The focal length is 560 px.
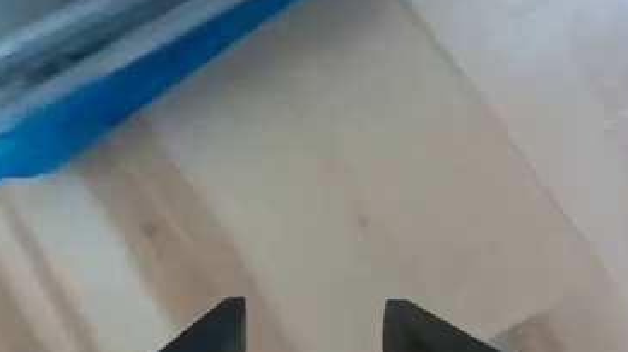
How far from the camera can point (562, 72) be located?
166 millimetres

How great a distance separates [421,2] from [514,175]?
2.31 inches

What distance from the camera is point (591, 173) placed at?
16.4 centimetres

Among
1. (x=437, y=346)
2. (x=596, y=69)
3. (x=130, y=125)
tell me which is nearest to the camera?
(x=437, y=346)

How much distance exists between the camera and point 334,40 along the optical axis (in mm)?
183

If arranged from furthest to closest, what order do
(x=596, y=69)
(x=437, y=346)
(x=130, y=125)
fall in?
(x=130, y=125) → (x=596, y=69) → (x=437, y=346)

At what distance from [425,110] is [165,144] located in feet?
0.302

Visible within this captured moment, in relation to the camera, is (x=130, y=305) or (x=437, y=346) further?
(x=130, y=305)

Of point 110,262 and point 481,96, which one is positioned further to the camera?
point 110,262

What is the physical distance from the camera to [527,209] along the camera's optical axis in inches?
6.65

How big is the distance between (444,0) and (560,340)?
10.7cm

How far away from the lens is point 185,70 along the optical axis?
0.632 feet

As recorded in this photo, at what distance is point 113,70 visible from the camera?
159 millimetres

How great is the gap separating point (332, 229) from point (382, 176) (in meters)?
0.024

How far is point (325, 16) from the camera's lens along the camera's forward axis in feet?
0.602

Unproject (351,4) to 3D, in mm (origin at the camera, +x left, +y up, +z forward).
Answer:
(-11, 54, 181)

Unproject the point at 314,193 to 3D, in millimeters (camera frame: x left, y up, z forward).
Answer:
(0, -6, 187)

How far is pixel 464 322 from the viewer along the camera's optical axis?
0.572ft

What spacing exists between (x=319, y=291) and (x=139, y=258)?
7.1 centimetres

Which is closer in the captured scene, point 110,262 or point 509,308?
point 509,308

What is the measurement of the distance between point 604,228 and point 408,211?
2.15 inches

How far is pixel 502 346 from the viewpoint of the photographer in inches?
6.76

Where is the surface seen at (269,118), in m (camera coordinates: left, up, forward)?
(0.015, 0.019, 0.190)
